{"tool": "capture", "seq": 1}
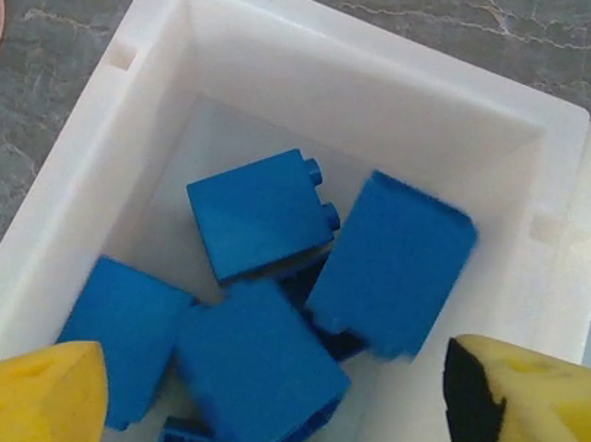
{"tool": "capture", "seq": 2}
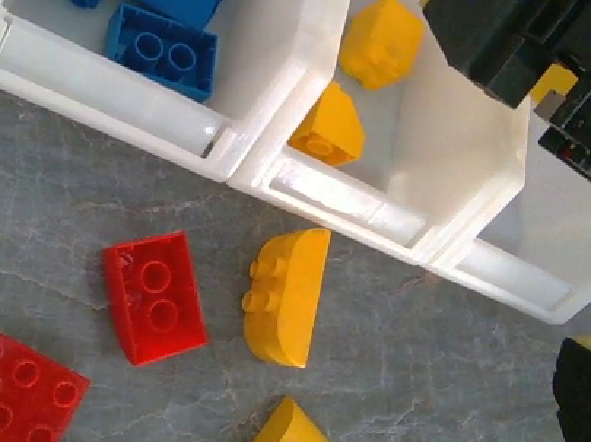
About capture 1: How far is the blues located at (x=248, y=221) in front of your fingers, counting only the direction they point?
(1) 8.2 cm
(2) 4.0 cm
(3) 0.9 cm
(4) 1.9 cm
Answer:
1
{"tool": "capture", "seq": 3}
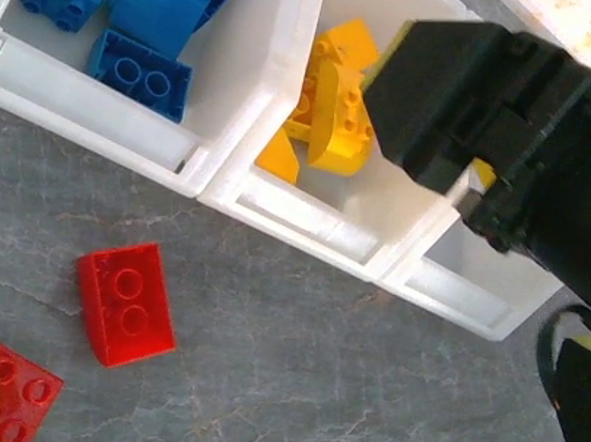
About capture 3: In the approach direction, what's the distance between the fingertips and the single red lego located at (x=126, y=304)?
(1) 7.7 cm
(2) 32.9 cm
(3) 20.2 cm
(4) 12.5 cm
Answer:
4
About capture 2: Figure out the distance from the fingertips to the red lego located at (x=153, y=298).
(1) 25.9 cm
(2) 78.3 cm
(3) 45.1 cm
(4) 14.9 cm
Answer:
4
